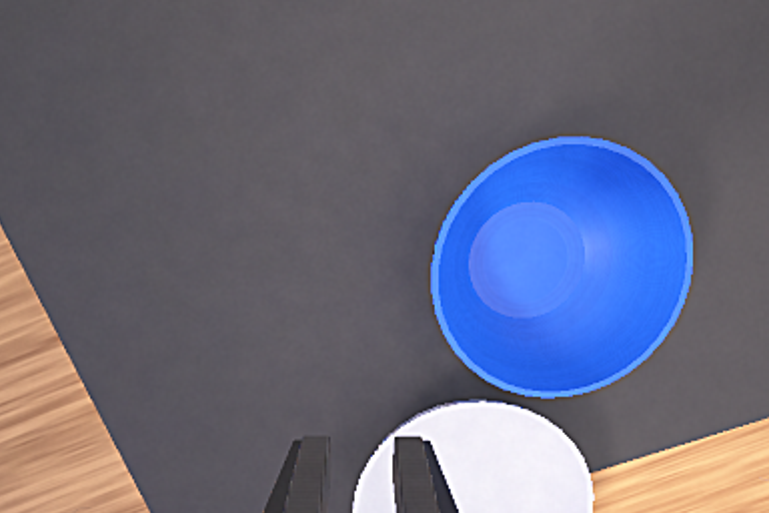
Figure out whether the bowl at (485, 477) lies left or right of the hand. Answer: Right!
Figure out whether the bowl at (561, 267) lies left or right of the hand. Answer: Right!
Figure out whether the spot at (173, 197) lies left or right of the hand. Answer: Left!
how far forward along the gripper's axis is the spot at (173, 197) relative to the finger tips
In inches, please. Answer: The spot at (173, 197) is 5.9 in ahead.
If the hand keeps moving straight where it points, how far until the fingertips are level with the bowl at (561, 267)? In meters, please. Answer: Still 0.147 m.
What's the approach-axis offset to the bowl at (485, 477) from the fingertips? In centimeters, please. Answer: Looks like 14.7 cm.
